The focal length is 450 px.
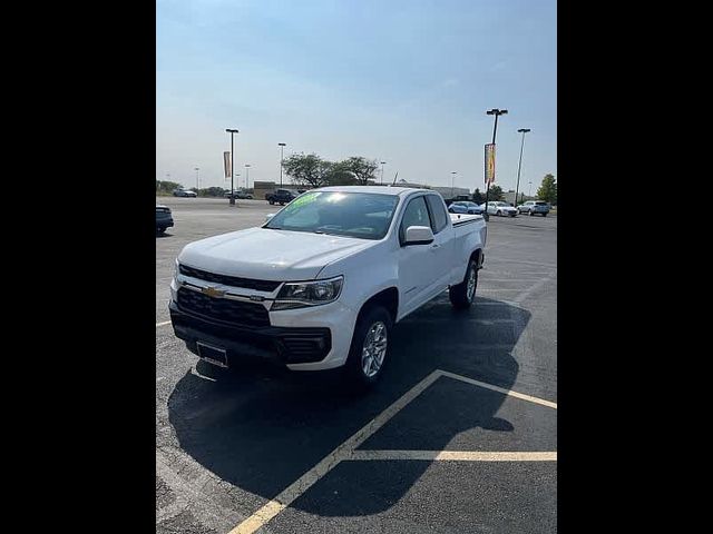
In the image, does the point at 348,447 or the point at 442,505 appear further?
the point at 348,447

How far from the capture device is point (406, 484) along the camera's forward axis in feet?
8.92

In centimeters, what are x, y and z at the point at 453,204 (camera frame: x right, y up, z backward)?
(841, 543, -3872)

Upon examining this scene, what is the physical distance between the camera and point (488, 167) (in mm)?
36688

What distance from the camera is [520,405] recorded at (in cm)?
382

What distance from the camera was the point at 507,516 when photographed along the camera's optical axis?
2.46 metres

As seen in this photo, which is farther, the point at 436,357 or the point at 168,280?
the point at 168,280

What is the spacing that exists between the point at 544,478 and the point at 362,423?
129 centimetres

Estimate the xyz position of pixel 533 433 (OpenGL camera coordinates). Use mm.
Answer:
(1329, -1254, -3379)

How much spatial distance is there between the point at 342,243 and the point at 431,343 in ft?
6.36

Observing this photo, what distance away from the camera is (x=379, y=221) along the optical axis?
4539 mm

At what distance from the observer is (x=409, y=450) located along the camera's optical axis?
121 inches

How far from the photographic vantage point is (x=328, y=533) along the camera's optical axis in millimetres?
2305

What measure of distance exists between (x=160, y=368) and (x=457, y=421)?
273 cm

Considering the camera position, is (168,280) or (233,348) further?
(168,280)

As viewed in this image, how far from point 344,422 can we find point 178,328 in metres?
1.55

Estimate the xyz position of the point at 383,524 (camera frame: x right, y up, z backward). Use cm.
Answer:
(14, -137, -238)

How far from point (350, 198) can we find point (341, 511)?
3367mm

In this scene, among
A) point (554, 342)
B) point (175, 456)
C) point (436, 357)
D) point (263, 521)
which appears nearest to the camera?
point (263, 521)

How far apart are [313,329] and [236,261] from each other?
817mm

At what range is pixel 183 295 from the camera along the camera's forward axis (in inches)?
146

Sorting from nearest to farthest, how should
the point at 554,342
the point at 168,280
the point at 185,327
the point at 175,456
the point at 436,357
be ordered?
the point at 175,456 → the point at 185,327 → the point at 436,357 → the point at 554,342 → the point at 168,280

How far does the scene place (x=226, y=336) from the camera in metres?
3.42
